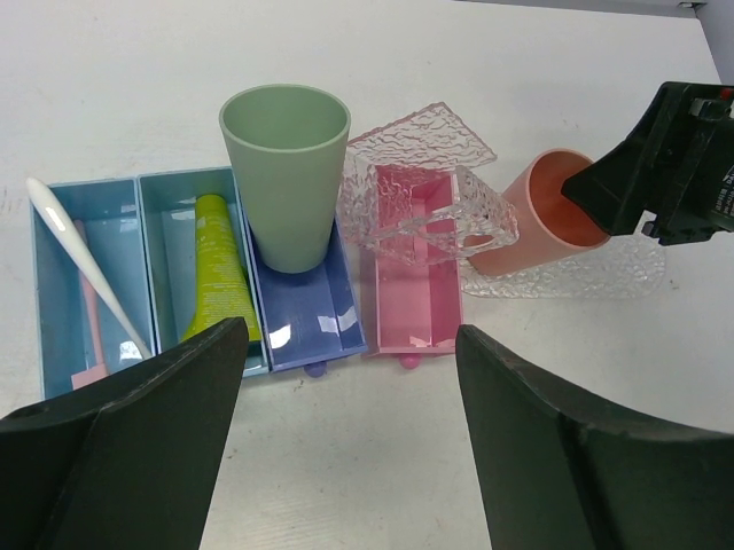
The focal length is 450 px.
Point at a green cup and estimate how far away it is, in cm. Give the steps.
Location: (287, 132)
Edges: (275, 84), (323, 259)
Apparent size = sqrt((323 - 275)**2 + (259 - 84)**2) = 181 px
True size ~ 13.7 cm
Distance from the camera = focal length * true size / apparent size = 450 * 13.7 / 181 = 34.1 cm
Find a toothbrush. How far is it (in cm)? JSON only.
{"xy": [47, 205], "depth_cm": 31.9}
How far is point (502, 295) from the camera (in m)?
0.471
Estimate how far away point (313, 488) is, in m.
0.387
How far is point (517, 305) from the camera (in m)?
0.473
